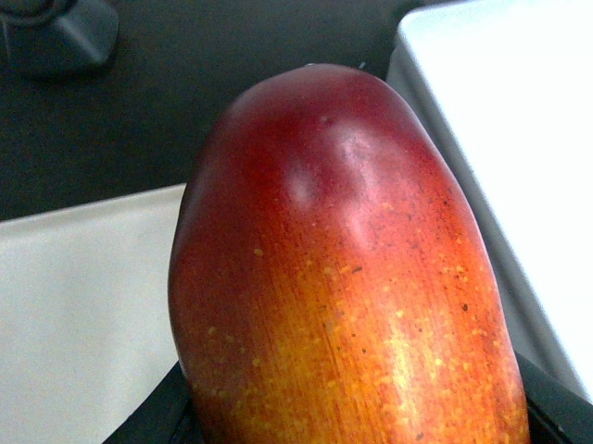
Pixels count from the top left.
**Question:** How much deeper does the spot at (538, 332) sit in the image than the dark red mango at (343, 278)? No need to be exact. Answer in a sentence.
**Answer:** The spot at (538, 332) is farther by 82 mm.

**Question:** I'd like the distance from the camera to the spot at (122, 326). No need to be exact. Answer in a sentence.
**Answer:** It's about 237 mm away.

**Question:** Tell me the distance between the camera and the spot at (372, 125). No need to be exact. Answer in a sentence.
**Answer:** It's 68 mm away.

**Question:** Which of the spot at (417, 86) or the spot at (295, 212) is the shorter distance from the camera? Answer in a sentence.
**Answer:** The spot at (295, 212) is nearer the lens.

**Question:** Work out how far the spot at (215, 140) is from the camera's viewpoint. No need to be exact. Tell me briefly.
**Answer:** Around 75 mm.

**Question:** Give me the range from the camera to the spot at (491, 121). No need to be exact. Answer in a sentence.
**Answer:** The spot at (491, 121) sits about 188 mm away.

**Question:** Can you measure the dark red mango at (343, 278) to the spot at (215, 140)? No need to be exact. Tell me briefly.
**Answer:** Close to 39 mm.

